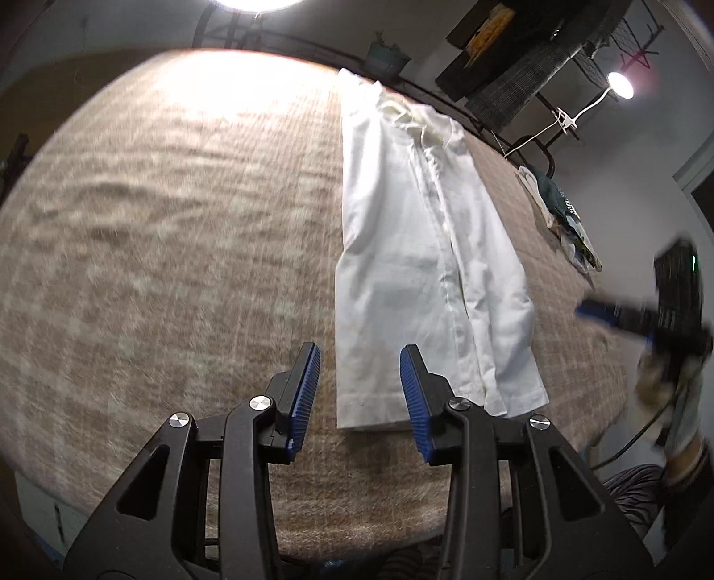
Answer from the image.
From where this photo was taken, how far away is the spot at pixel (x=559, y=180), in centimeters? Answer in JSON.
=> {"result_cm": 117}
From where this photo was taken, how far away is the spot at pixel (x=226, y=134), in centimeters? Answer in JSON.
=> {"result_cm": 22}
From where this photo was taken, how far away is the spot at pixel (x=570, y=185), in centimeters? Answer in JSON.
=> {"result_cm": 110}
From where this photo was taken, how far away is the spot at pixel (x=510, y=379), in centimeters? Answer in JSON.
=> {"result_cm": 20}
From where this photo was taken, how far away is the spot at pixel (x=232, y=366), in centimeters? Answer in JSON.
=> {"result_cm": 14}
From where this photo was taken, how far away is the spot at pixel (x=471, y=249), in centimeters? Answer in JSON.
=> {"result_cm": 27}
